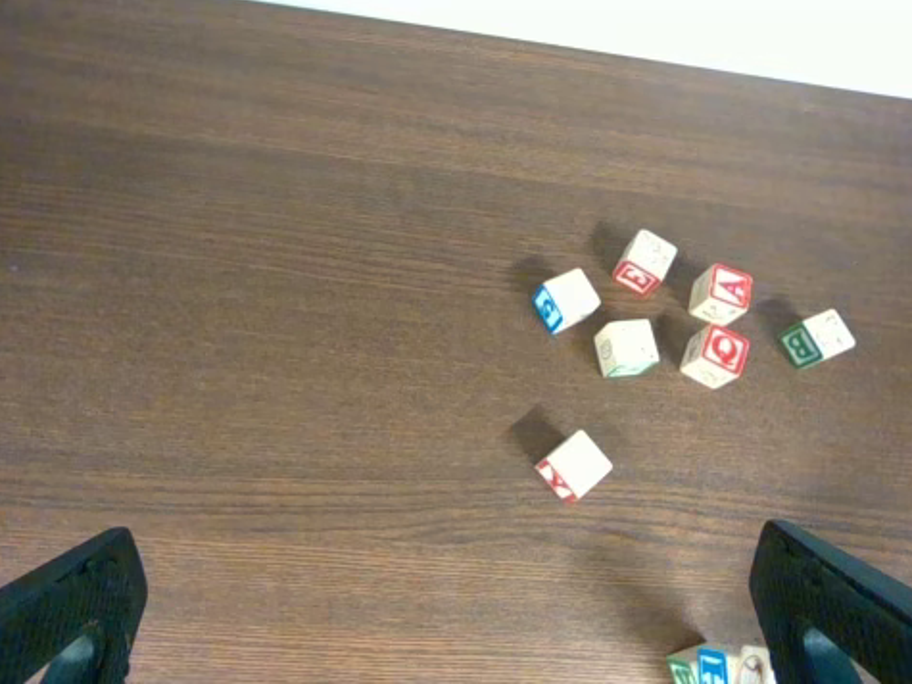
The separation between the fingertips and the green block at (803, 350) measures 44.3 cm.
